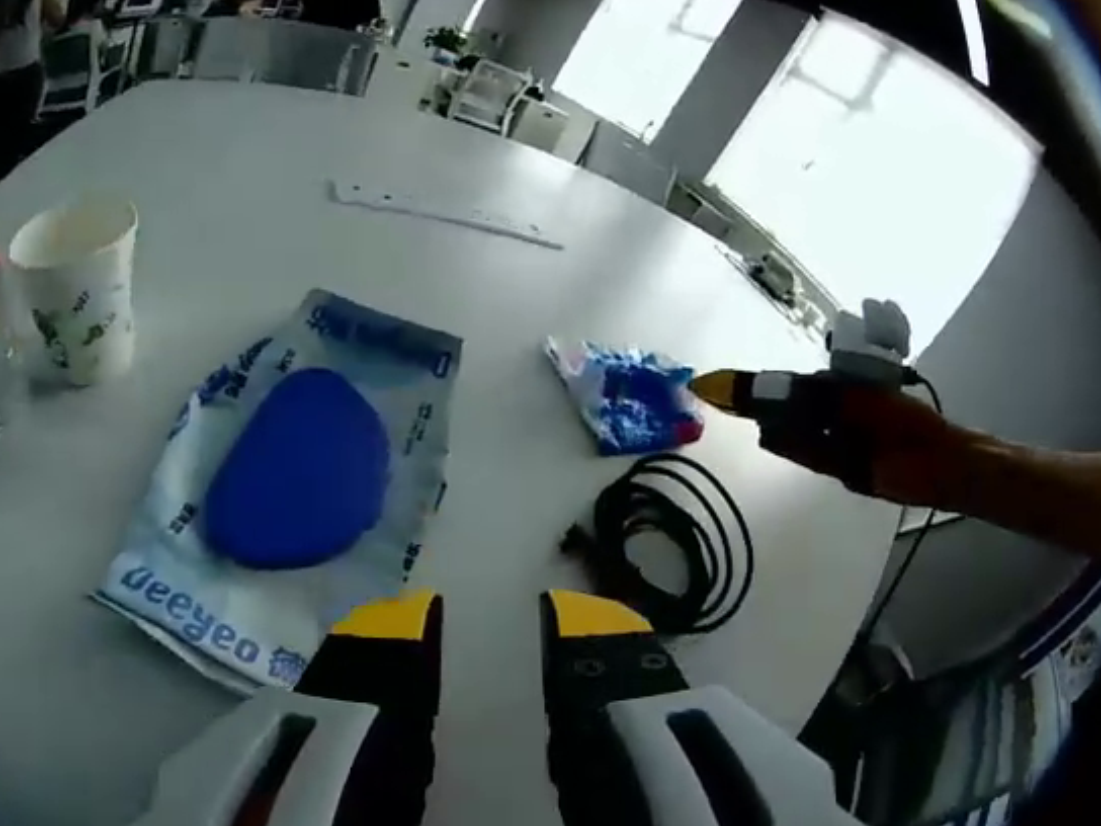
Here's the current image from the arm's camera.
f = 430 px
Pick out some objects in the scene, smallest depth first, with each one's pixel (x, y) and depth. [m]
- blue and white packet: [245, 630]; 0.121 m
- blue oval object: [306, 474]; 0.173 m
- coiled black cable: [628, 507]; 0.243 m
- blue and white packet: [634, 401]; 0.324 m
- white plastic strip: [359, 193]; 0.387 m
- white chair: [612, 152]; 1.293 m
- white chair: [488, 96]; 2.600 m

